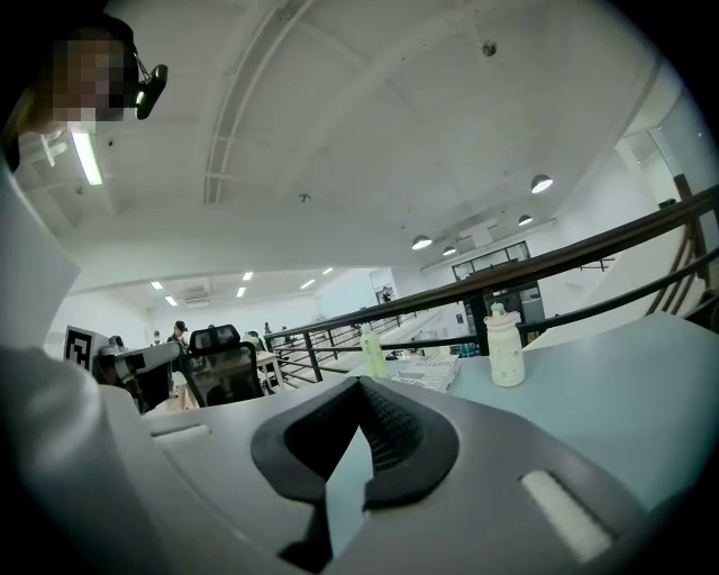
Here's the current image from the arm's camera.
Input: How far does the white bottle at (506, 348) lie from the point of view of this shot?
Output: The depth is 28.6 cm.
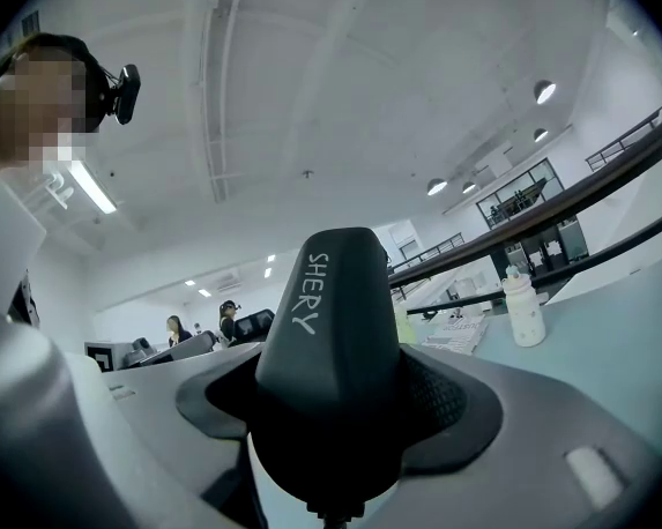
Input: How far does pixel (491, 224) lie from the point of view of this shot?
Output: The depth is 494.5 cm.
